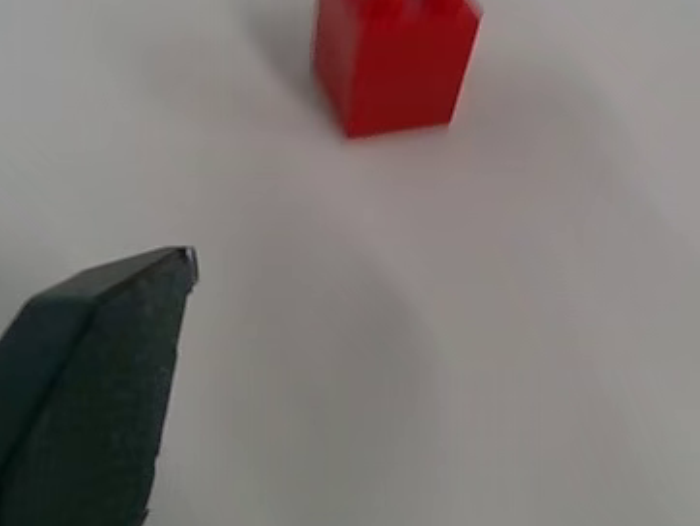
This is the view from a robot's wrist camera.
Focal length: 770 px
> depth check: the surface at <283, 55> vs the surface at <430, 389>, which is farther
the surface at <283, 55>
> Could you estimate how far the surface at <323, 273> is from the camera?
17.1cm
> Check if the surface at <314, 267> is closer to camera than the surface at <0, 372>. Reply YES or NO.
NO
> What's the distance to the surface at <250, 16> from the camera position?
22.4cm
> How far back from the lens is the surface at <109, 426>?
7.8cm
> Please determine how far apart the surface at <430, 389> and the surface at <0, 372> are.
9.8cm
